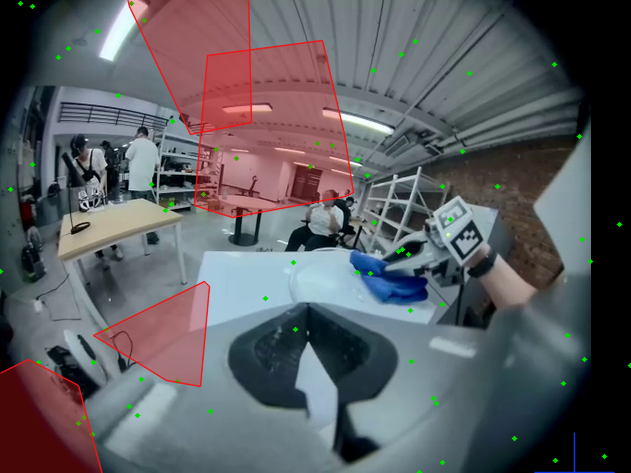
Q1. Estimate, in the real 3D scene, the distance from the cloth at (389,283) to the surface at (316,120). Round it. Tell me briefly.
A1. Approximately 3.8 m.

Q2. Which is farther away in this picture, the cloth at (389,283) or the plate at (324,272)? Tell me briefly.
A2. The plate sits farther back.

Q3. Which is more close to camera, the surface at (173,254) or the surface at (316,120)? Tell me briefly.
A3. The surface at (173,254), I think.

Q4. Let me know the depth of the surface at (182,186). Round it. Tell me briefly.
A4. The depth is 3.0 m.

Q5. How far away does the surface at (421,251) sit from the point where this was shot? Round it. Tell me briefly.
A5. Looks like 0.2 m.

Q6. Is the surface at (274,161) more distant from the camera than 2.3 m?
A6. Yes

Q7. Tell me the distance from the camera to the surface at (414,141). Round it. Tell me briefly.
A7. Its depth is about 1.8 m.

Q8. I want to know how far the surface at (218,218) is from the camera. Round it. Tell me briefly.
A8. 3.2 m.

